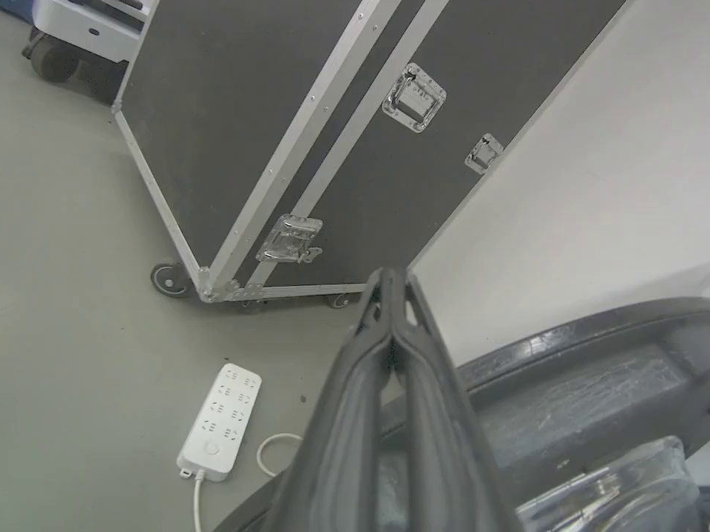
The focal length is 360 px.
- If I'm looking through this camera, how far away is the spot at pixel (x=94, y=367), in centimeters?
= 74.8
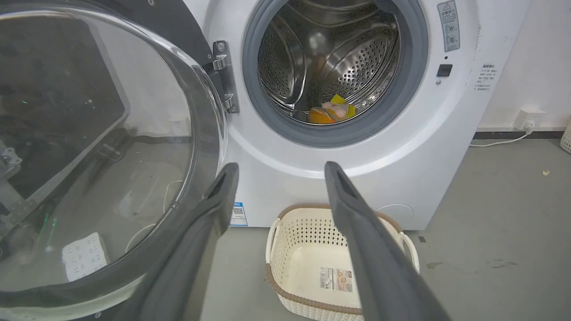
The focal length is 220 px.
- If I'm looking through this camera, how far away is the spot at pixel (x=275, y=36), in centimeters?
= 71.0
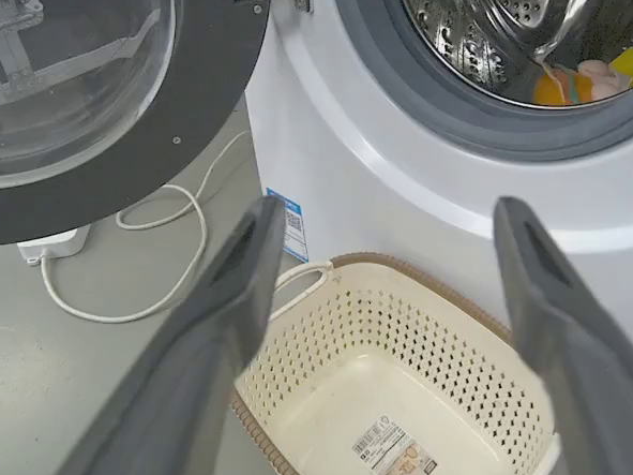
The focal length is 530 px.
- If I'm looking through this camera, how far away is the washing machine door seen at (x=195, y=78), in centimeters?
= 50.3
